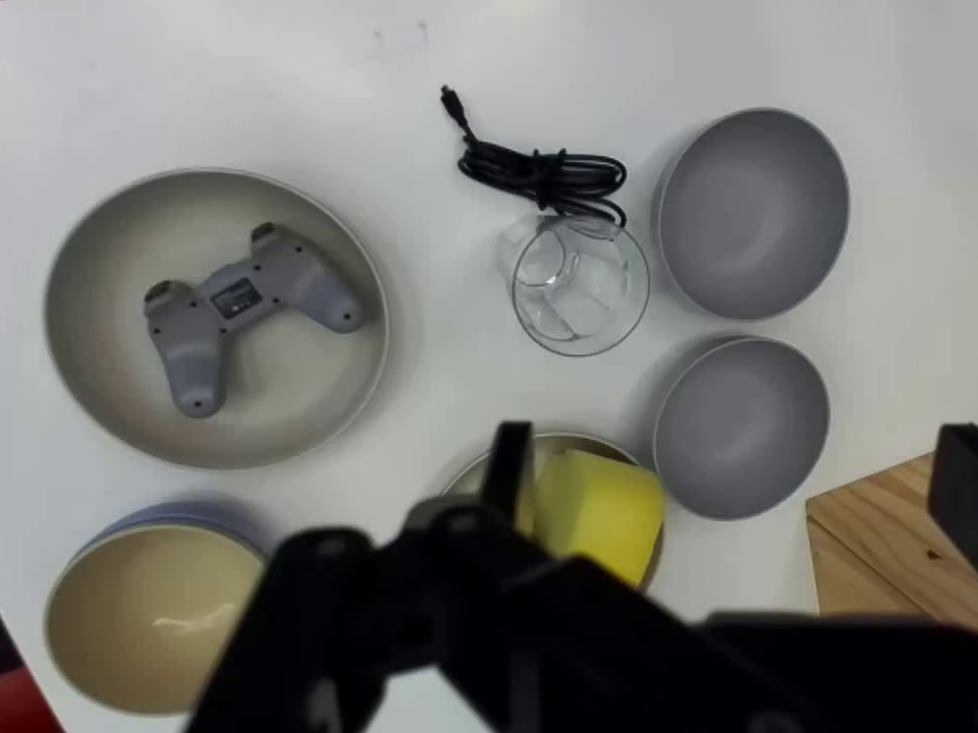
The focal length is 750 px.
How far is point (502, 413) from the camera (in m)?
0.65
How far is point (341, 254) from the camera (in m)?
0.55
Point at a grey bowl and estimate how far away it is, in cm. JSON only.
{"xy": [740, 436], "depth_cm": 72.3}
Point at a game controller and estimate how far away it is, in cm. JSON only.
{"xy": [287, 276], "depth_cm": 53.3}
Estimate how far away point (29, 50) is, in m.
0.49
